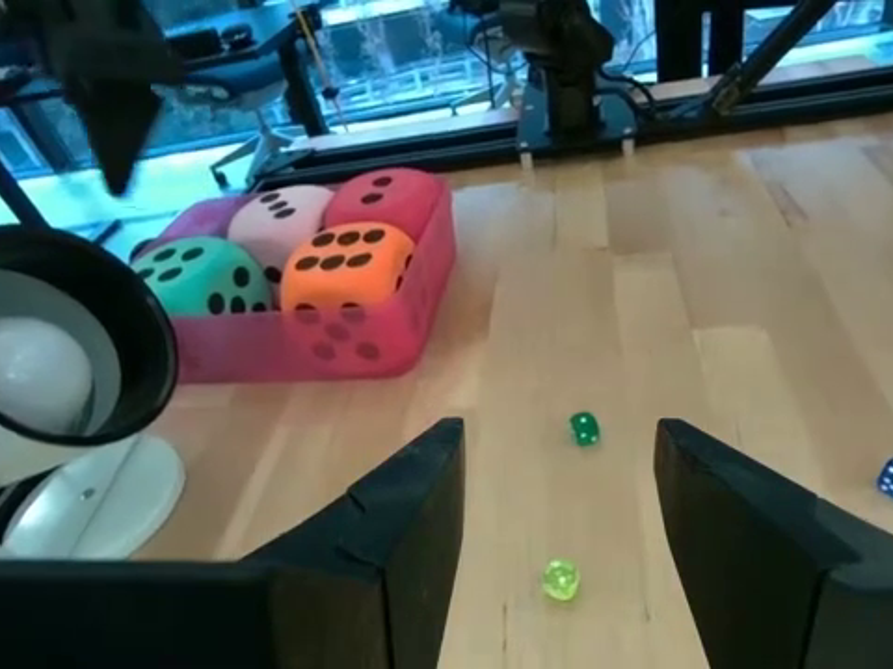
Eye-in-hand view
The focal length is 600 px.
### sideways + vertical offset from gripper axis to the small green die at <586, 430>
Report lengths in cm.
Right by 4.1 cm / down by 11.5 cm.

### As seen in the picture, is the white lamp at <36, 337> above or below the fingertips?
Above.

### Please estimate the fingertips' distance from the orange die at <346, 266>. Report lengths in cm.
Roughly 32.1 cm.

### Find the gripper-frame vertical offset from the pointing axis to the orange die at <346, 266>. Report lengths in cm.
Down by 3.6 cm.

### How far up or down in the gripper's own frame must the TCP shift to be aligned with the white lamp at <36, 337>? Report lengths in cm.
Down by 4.0 cm.

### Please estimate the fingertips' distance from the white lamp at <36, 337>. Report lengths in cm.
Roughly 28.8 cm.

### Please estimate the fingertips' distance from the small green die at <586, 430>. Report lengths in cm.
Roughly 24.9 cm.

